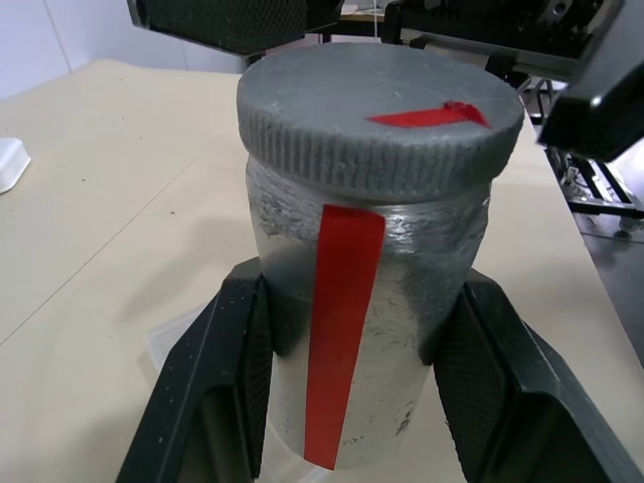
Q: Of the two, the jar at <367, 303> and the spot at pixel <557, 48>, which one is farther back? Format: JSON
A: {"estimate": "spot at pixel <557, 48>"}
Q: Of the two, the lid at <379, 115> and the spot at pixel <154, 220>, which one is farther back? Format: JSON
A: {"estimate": "spot at pixel <154, 220>"}
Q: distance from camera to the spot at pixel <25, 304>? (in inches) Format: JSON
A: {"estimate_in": 12}
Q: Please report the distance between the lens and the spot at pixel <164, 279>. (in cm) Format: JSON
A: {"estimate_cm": 32}
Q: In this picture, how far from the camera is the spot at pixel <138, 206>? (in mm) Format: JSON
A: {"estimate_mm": 411}
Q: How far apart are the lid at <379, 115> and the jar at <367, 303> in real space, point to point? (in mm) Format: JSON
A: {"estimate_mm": 29}
